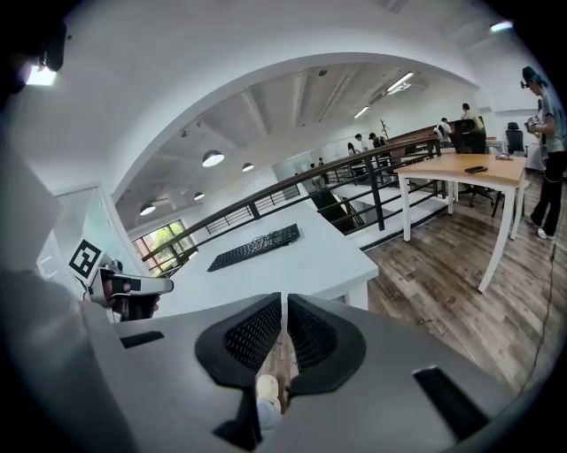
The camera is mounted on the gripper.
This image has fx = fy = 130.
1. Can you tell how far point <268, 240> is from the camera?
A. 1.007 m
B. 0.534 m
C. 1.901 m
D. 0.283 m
B
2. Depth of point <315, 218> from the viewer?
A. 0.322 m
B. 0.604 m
B
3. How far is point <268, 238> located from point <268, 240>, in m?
0.009 m
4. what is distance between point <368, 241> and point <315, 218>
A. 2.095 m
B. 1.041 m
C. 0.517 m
B
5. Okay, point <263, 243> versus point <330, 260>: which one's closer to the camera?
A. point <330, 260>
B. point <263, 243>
A
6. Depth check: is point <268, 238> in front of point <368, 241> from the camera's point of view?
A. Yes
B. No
A
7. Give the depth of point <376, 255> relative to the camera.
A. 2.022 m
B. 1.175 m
B
